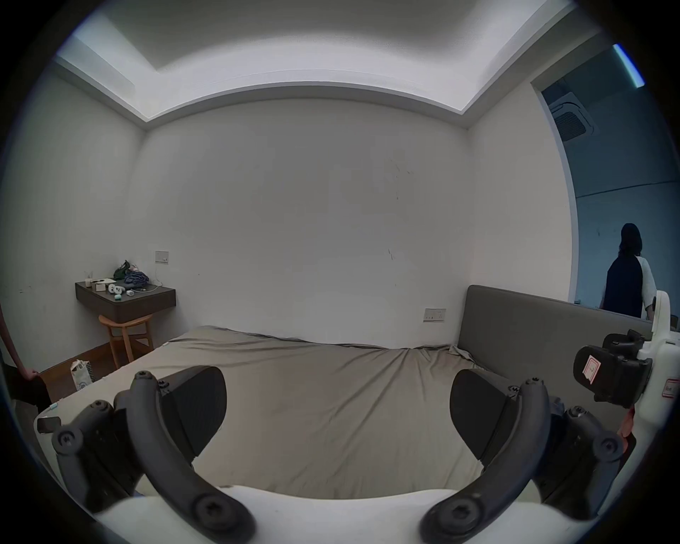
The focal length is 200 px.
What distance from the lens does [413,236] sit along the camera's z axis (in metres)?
1.305

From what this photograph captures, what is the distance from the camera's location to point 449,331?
1.363 meters

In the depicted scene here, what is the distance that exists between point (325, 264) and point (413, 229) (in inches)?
25.26

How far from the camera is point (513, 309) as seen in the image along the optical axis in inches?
32.67

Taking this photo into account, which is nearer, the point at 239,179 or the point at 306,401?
the point at 306,401

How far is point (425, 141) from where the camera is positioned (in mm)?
1256

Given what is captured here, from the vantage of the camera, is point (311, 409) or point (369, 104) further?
point (369, 104)

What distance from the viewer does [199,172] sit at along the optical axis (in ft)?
3.956

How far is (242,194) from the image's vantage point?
48.85 inches

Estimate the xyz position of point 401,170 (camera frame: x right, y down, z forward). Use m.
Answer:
(0.437, -0.723, 1.270)

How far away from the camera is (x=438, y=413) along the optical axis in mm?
628

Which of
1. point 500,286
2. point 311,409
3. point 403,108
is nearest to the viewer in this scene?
point 311,409

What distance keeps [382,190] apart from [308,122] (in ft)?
2.527

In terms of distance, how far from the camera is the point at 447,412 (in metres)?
0.630

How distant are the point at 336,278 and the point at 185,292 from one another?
1.186 meters

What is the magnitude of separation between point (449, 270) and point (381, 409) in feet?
3.489

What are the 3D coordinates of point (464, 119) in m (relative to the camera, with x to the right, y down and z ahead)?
(1.036, -1.282, 1.138)

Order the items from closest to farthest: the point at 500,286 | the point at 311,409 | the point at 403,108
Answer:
the point at 311,409 < the point at 500,286 < the point at 403,108

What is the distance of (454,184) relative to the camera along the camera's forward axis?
1.288m

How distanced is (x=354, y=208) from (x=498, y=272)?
105.0 cm

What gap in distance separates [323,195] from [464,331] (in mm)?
1401

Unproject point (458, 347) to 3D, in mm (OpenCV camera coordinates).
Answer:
(910, 578, 1316)

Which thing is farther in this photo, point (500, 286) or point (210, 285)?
point (210, 285)
